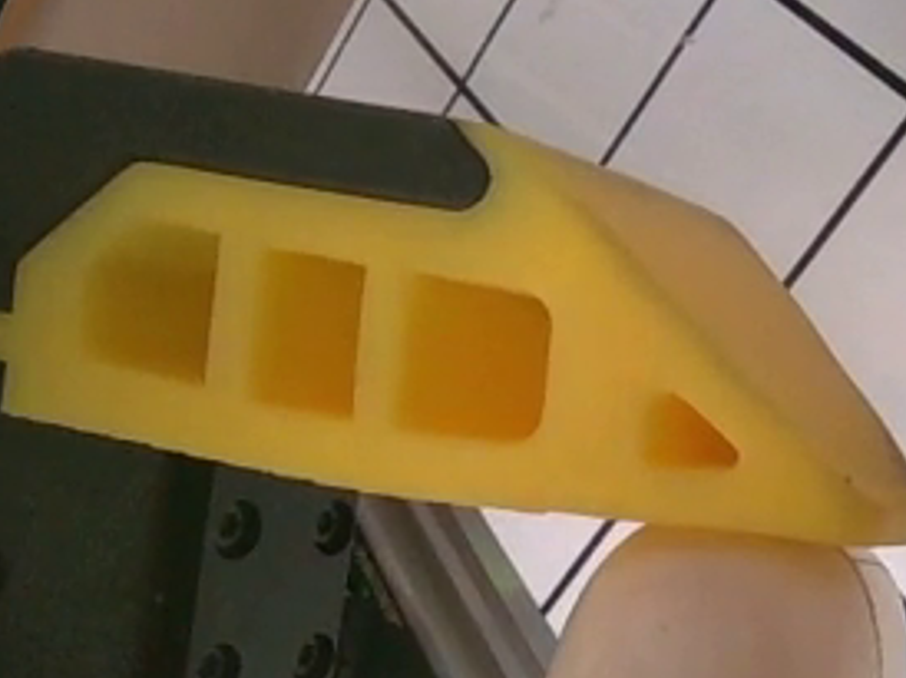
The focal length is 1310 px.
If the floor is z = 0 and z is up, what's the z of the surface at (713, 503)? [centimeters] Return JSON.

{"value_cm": 23.0}

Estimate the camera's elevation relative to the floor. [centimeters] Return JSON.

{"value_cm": 29.3}

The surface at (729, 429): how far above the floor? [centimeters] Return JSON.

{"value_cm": 23.1}

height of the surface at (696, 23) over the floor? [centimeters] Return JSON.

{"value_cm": 0.0}

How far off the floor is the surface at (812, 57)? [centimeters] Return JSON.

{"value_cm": 0.0}

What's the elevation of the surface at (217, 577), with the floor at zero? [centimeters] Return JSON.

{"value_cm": 22.6}

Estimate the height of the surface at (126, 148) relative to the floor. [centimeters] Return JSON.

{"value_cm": 25.8}

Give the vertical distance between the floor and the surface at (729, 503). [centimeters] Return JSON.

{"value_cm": 22.9}

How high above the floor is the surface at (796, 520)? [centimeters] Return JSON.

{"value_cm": 22.6}

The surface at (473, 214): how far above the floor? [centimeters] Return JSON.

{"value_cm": 24.3}

